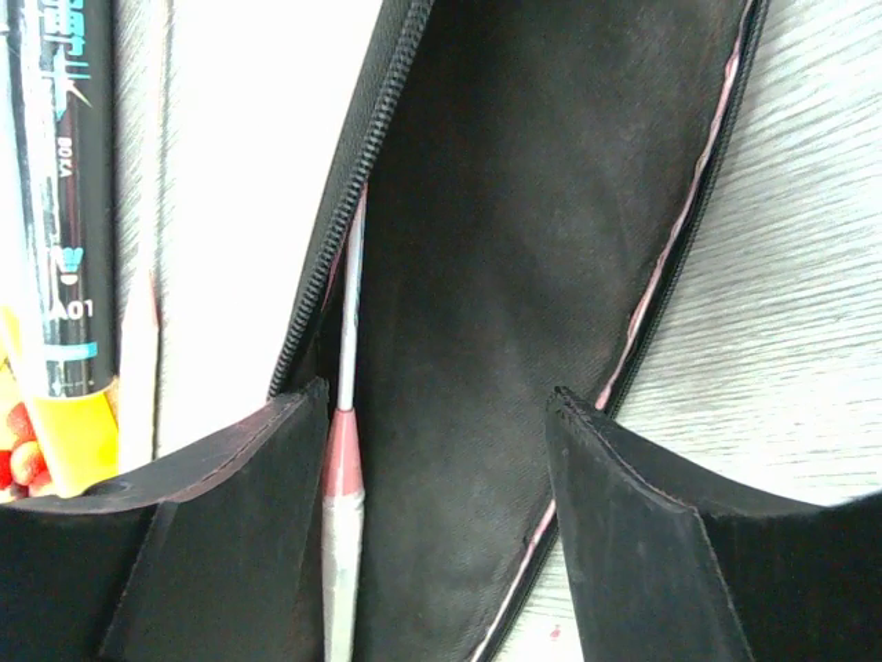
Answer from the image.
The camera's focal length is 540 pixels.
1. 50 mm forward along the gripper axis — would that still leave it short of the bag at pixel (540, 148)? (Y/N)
Y.
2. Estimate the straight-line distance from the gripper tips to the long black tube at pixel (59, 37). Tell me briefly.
roughly 386 mm
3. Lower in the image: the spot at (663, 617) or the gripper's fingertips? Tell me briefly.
In the image, the spot at (663, 617) appears lower than the gripper's fingertips.
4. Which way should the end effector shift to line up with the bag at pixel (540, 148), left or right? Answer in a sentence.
The answer is right.
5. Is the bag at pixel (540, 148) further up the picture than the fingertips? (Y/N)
Y.
